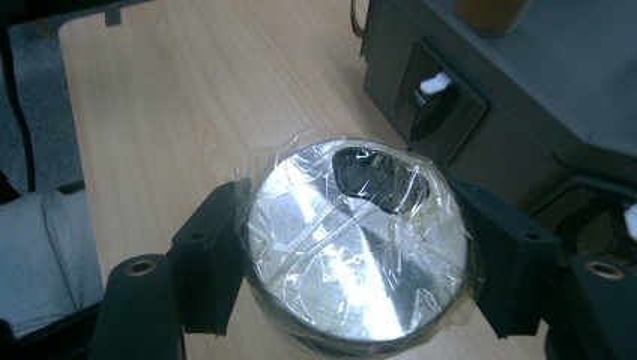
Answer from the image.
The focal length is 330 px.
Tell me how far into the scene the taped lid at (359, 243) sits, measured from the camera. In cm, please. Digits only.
8
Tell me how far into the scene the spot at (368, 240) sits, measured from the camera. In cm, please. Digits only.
8
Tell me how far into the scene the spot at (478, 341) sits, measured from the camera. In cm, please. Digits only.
29
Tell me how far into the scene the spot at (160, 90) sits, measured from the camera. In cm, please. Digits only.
45
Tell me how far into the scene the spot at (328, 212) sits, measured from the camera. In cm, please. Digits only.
9
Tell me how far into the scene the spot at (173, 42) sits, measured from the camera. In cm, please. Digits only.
50
